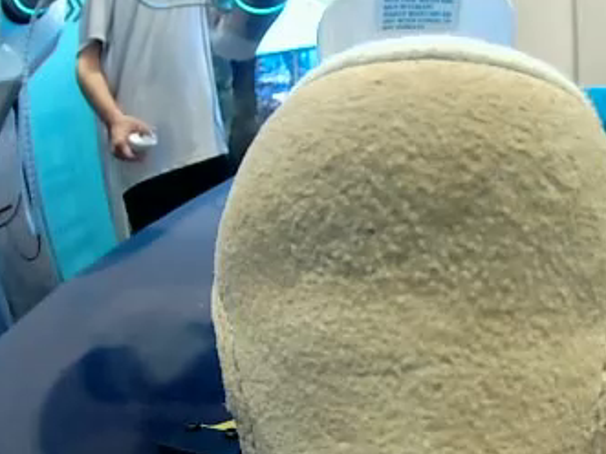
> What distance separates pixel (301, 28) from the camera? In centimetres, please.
Maybe 174.1 cm.
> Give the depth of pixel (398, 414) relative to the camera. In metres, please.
I'd estimate 0.044 m.
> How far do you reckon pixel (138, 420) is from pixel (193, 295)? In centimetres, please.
Roughly 12.7 cm in a straight line.
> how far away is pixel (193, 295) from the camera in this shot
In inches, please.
11.1 in or so.
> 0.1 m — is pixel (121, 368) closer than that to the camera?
No.
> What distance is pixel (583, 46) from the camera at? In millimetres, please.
About 1565 mm.
